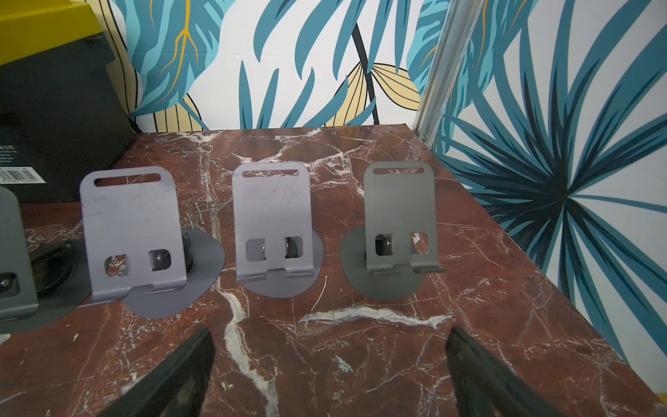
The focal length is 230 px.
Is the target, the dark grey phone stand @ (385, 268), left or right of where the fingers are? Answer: right
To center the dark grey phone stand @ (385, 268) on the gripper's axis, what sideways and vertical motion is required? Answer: right by 4.5 cm / down by 3.7 cm
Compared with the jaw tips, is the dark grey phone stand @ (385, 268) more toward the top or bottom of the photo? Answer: top
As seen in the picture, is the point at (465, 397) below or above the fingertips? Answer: below
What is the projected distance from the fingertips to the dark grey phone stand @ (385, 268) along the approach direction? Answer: 8.4 cm
